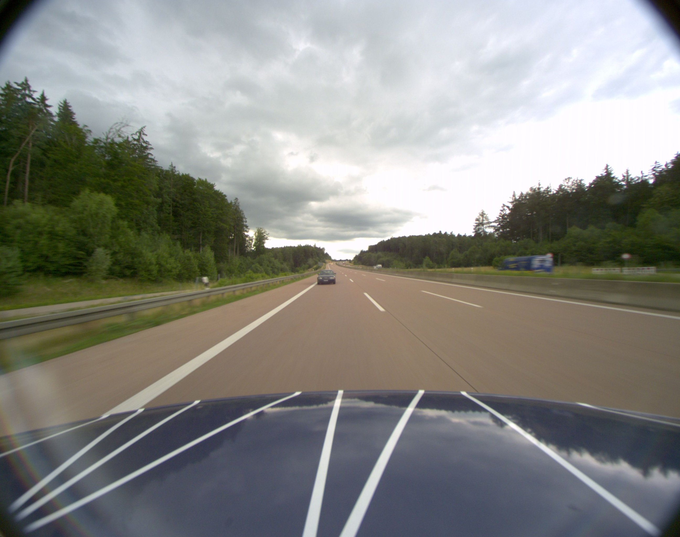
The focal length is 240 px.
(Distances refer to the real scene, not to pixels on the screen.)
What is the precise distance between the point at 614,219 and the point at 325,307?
10976 cm

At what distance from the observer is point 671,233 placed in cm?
3914

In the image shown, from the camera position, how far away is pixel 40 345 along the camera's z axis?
16.3 feet

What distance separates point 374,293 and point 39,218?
35415 millimetres

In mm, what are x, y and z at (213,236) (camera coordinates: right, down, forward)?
(-40998, -11224, 76729)

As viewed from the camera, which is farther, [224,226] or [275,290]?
[224,226]

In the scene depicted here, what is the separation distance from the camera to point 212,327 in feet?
23.3

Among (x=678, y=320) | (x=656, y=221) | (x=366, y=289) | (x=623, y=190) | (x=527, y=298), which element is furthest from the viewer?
(x=623, y=190)

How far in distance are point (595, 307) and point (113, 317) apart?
14.9 meters

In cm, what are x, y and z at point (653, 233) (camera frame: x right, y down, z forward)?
(5922, -708, 4535)

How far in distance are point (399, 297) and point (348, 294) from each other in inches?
132

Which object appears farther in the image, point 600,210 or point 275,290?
point 600,210

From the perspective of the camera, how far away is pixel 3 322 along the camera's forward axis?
53.8 feet

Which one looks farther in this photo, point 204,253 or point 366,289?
point 204,253

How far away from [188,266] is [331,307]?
52.4 m

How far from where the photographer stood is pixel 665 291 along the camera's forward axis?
7.17m

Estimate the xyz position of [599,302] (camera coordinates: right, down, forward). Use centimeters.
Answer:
(951, 114, 878)

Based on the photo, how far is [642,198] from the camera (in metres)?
70.9

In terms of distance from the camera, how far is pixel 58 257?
86.7ft

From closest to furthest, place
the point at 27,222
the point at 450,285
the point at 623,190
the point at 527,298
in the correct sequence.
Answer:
the point at 527,298 → the point at 450,285 → the point at 27,222 → the point at 623,190

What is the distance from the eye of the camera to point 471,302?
10473 mm

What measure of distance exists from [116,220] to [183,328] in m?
39.5

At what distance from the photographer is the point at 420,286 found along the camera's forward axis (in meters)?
18.9
